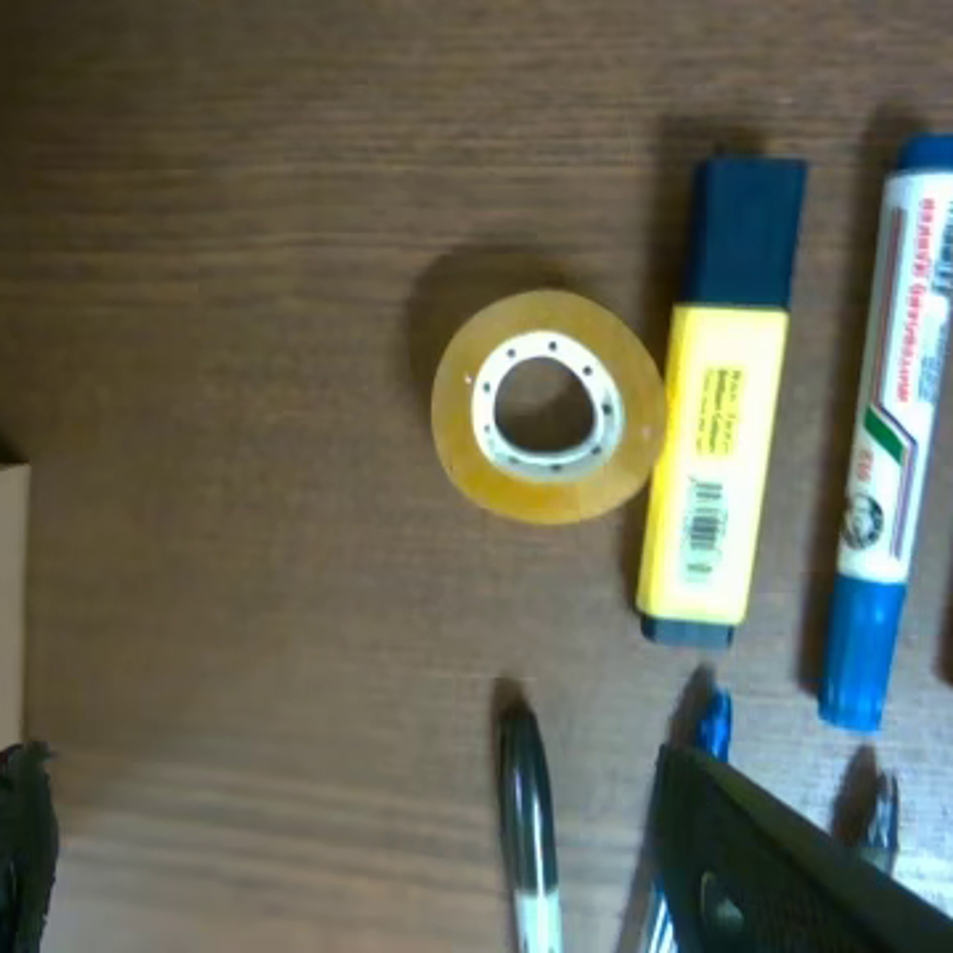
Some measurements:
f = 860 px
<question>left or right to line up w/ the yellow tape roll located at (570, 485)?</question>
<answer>My answer: right.</answer>
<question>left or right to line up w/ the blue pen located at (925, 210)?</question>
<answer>My answer: right.</answer>
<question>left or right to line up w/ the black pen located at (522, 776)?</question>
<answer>My answer: right.</answer>
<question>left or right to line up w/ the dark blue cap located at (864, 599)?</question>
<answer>My answer: right.</answer>
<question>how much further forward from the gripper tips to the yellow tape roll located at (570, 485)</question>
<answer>Still 11.7 cm.</answer>
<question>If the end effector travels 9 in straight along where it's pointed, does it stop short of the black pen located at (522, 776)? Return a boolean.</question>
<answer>false</answer>
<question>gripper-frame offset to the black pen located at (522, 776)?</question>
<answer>The hand-frame displacement from the fingertips to the black pen located at (522, 776) is 4.3 cm right, 9.9 cm down and 10.5 cm forward.</answer>
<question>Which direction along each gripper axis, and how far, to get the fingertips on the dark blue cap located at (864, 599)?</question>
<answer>Shift 12.1 cm right, 4.2 cm down and 10.4 cm forward.</answer>
